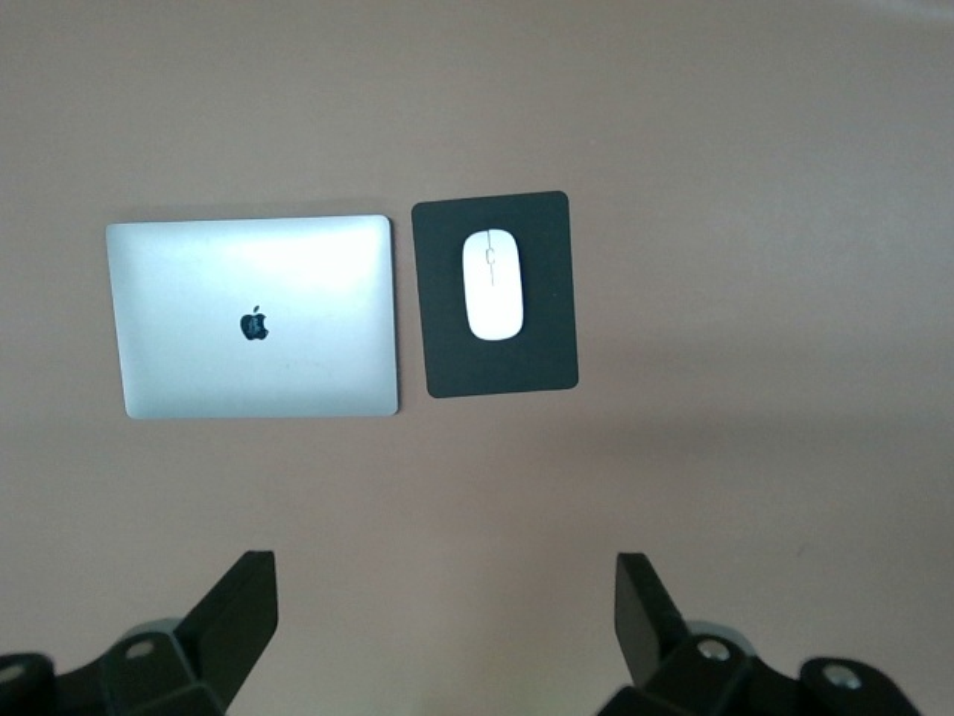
If the length of the white mouse is found by multiplying the length of the silver laptop by some factor, would a factor smaller than 1 be wrong?
no
If the arm's fingers were set just wide enough for the white mouse, would they be too narrow for the silver laptop?
yes
With the camera looking straight north, which compass direction, east or west, leads from the silver laptop toward the white mouse?
east
To crop this photo so the white mouse is cut out but the silver laptop stays in, which side should be trimmed: left or right?
right
